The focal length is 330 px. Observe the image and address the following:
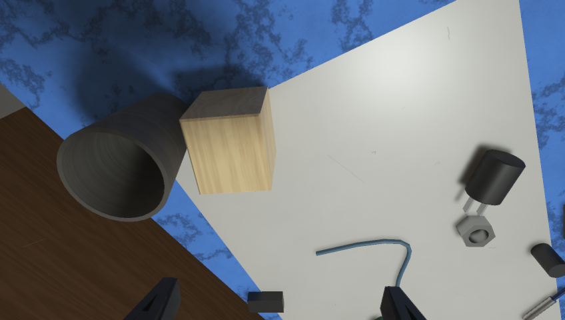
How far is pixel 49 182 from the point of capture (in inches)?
24.62

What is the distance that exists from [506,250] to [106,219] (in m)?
0.697

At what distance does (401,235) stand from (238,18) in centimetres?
24.1

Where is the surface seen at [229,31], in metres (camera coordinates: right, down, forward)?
(-0.037, -0.091, 0.230)

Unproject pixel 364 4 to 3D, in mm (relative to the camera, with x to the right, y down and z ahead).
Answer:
(55, -104, 218)

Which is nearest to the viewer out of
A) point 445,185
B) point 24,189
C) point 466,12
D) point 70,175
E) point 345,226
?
point 70,175

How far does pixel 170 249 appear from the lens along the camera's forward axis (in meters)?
0.797

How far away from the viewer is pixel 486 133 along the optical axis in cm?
25.9

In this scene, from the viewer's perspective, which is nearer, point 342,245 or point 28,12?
point 28,12

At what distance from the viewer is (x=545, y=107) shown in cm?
24.7

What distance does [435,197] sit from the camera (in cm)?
29.2

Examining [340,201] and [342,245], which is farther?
[342,245]

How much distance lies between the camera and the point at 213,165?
0.712 ft

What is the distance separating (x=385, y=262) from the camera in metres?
0.334

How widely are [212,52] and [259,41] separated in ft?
0.117

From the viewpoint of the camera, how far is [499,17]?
0.713ft

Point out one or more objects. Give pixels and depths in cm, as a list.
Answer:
- plug [543, 306]: 34.7 cm
- cup [122, 165]: 23.6 cm
- nut [478, 235]: 30.4 cm
- cap [549, 260]: 29.7 cm
- block [231, 140]: 20.7 cm
- charger [492, 179]: 25.3 cm

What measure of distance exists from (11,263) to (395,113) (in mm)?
603
